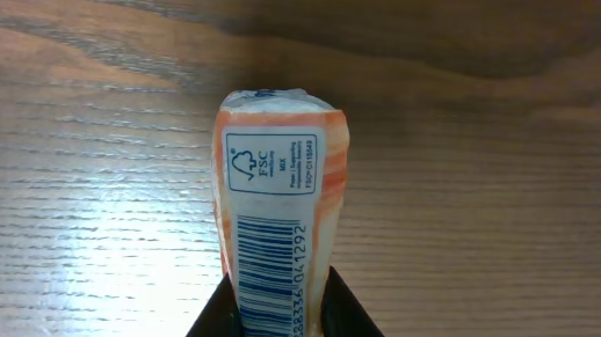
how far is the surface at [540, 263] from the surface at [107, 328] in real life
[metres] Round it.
Best guess: 0.19 metres.
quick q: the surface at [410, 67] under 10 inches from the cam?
Yes.
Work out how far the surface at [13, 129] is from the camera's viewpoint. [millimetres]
Around 122 millimetres.
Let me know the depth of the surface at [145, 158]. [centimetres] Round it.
The surface at [145, 158] sits about 13 centimetres away.
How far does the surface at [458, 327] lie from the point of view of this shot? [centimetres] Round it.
I'd say 18 centimetres.
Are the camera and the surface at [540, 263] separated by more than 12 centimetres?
Yes.
